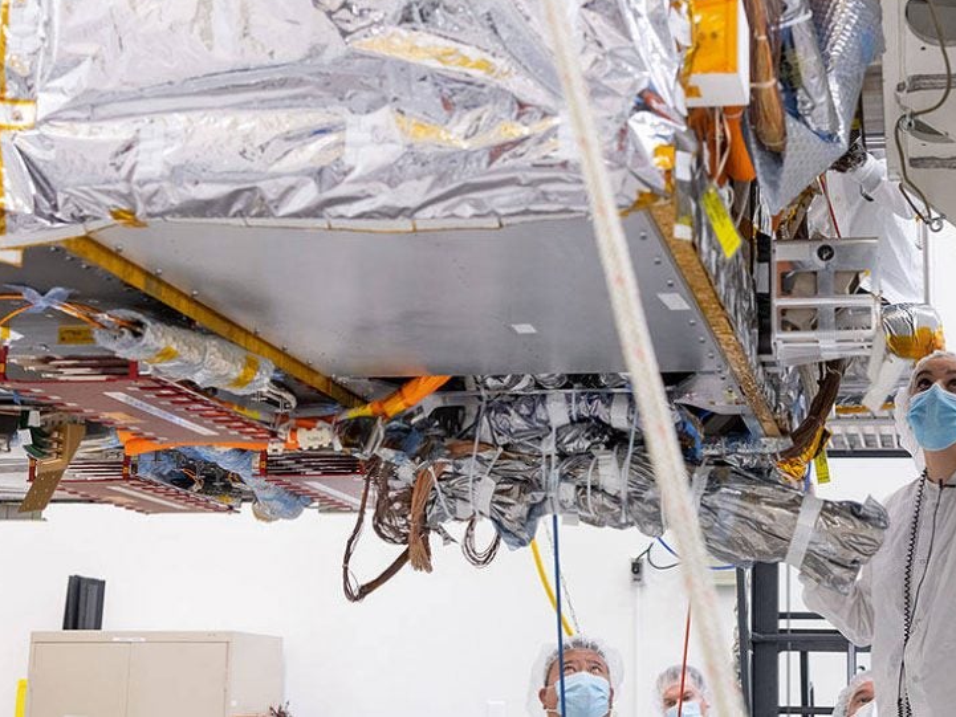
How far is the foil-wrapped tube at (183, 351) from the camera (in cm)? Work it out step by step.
Edges: (94, 328), (272, 381)
True span ≈ 29.4 cm
Span in the image = √((272 - 94)² + (381 - 328)²) = 186 px
Focal length ≈ 1350 px
Depth = focal length × true span / span in the image = 1350 × 29.4 / 186 = 213.4 cm
